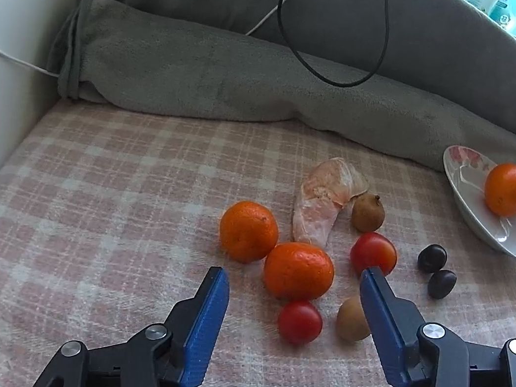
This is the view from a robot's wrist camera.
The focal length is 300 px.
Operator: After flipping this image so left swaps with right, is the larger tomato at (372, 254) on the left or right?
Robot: left
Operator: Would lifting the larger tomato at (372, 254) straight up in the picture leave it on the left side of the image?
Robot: no
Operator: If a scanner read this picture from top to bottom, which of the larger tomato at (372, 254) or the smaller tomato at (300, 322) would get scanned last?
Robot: the smaller tomato
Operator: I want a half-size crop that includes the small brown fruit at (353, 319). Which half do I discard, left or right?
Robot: left
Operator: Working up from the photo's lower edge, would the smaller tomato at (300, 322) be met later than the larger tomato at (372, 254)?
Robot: no
